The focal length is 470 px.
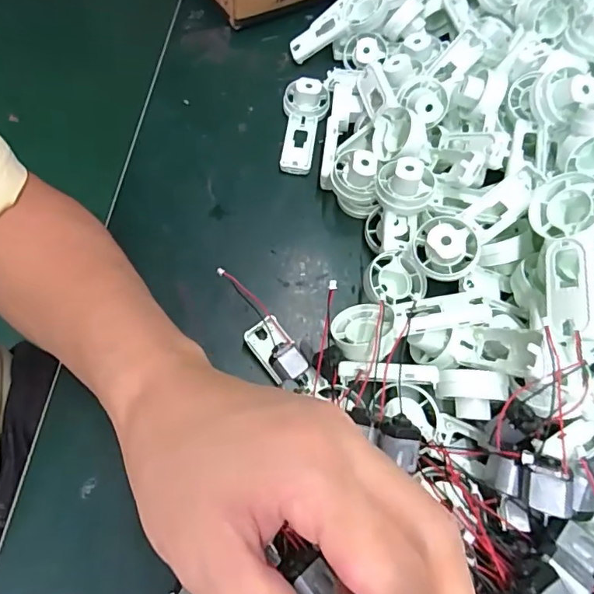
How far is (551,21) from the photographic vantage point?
0.381 meters

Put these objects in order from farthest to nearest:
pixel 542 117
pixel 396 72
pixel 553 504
pixel 396 72 → pixel 542 117 → pixel 553 504

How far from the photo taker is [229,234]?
0.354 metres

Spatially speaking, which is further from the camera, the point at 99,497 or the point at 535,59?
the point at 535,59

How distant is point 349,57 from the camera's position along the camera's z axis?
430mm

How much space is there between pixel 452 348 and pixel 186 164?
242 millimetres

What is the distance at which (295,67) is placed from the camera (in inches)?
16.82

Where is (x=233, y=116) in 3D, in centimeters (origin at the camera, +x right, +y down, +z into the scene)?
(-5.7, -16.3, 39.9)

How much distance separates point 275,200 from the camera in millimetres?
370

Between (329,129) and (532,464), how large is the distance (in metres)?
0.258

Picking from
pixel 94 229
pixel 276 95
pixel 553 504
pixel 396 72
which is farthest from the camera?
pixel 276 95

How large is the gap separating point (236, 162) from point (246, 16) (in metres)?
0.180

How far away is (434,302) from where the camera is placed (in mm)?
305

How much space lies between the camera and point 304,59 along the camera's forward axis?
1.392ft

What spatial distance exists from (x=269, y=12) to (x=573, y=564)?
477mm

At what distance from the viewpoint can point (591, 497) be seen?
0.244 m

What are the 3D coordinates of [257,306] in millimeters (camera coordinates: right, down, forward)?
(-27, 3, 313)

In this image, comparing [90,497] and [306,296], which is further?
[306,296]

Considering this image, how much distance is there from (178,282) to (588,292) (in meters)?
0.247

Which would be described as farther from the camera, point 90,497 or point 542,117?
point 542,117

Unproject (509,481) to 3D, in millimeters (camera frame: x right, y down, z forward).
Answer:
(100, 85, 249)

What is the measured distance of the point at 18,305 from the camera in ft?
0.858

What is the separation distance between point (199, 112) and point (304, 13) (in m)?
0.176
